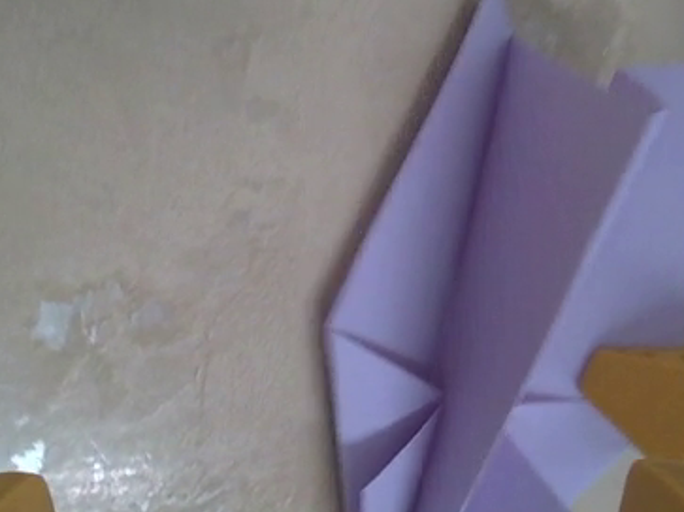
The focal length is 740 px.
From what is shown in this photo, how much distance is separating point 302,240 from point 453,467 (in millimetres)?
81

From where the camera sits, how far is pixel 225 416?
6.59 inches

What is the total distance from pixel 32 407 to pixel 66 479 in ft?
0.059

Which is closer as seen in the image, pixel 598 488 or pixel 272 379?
pixel 272 379

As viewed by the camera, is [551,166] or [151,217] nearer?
[151,217]

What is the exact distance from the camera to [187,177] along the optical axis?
0.145m

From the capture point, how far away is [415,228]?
19.6 centimetres

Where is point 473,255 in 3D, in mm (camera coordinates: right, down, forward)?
(37, 0, 206)

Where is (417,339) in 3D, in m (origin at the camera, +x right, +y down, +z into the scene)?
(0.021, 0.023, 0.208)

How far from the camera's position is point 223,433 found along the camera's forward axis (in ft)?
0.552

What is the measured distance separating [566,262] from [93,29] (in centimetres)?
11.8

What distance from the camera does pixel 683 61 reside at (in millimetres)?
295

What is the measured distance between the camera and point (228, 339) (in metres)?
0.162

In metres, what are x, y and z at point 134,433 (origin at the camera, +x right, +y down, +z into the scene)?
(-0.043, 0.036, 0.151)

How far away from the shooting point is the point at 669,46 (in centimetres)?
28.2

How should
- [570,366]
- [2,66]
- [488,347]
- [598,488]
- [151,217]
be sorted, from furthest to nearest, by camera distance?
1. [598,488]
2. [570,366]
3. [488,347]
4. [151,217]
5. [2,66]

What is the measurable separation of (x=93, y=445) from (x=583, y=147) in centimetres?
12.8

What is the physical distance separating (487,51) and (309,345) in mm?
93

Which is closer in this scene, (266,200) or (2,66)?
(2,66)

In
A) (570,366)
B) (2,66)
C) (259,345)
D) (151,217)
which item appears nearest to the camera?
(2,66)

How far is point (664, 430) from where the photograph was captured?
20.4cm

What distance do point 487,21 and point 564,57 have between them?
0.154 feet

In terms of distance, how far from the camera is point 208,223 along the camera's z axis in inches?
5.95
